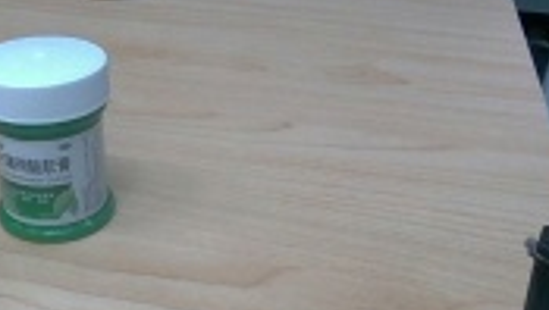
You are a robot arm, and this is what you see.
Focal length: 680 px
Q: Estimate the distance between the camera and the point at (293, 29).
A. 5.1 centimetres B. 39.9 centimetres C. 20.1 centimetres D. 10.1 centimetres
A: B. 39.9 centimetres
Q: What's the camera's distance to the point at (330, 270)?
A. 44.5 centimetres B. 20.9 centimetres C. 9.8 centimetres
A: B. 20.9 centimetres
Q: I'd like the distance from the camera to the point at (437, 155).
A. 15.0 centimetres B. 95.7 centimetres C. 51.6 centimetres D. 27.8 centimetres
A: D. 27.8 centimetres
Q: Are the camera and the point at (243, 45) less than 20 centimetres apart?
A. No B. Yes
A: A. No
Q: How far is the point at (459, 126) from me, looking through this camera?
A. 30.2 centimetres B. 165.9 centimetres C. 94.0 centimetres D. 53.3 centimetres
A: A. 30.2 centimetres
